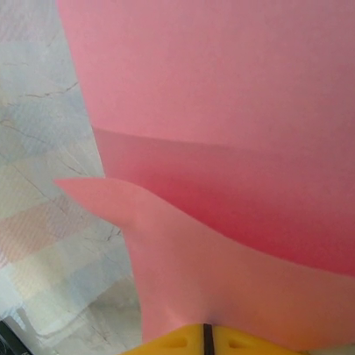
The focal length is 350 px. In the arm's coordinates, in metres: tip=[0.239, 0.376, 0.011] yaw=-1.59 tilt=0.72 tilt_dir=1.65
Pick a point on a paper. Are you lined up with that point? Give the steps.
Paper: at (280, 132)
Going straight down, the gripper lands at: (214, 338)
Error right in the picture ≈ 0.014 m
Error up in the picture ≈ 0.060 m
Picture right, in the arm's axes = (cos(yaw), sin(yaw)) = (cos(-1.59), sin(-1.59)) = (-0.019, -1.000)
Picture up, in the arm's axes = (-sin(yaw), cos(yaw)) = (1.000, -0.019)
Move = error right × picture right + error up × picture up = 0.014 × (-0.019, -1.000) + 0.060 × (1.000, -0.019) = (0.060, -0.015) m
Goal = tip + move = (0.239, 0.376) + (0.060, -0.015) = (0.299, 0.361) m
Distance to move = √(0.060² + (-0.015)²) = 0.062 m
Lined up (within 0.02 m)? 0.062 ≥ 0.02, so no
